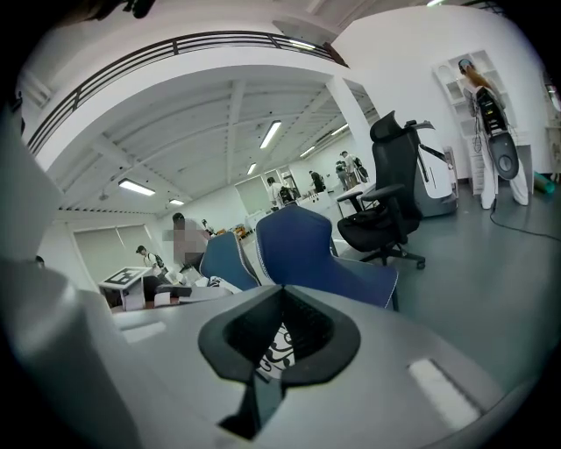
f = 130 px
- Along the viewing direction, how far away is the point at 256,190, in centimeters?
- 556.9 centimeters
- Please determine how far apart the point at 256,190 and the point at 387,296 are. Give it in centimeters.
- 566.6 centimeters
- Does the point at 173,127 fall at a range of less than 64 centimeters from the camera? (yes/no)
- no
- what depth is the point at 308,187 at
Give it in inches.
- 226.8 inches
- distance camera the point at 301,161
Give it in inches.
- 220.9 inches
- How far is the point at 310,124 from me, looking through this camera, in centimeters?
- 351.3 centimeters
